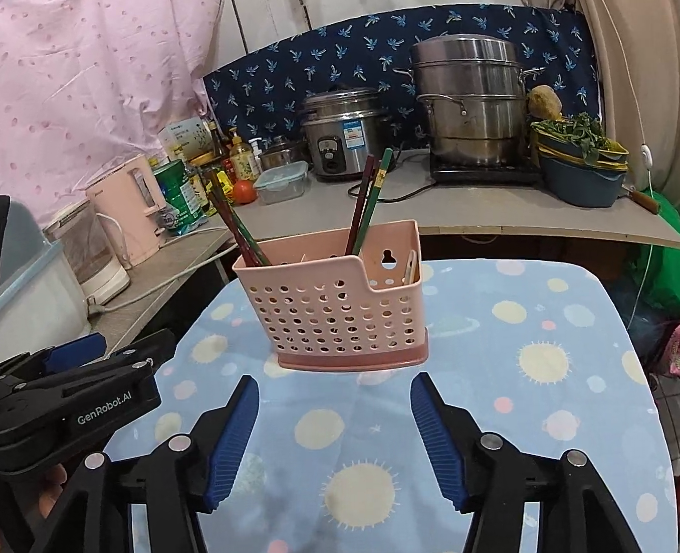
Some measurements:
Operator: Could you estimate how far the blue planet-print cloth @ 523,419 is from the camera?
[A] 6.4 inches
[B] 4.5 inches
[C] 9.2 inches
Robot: [C]
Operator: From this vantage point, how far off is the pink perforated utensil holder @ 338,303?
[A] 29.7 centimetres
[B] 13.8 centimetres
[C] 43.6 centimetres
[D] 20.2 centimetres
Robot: [A]
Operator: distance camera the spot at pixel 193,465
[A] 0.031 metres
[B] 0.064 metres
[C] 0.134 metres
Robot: [B]
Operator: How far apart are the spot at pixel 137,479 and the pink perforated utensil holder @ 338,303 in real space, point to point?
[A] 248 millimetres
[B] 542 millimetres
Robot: [A]
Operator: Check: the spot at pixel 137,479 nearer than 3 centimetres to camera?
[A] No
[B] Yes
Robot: [A]
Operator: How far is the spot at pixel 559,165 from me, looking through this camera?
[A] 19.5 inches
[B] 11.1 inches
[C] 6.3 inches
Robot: [A]
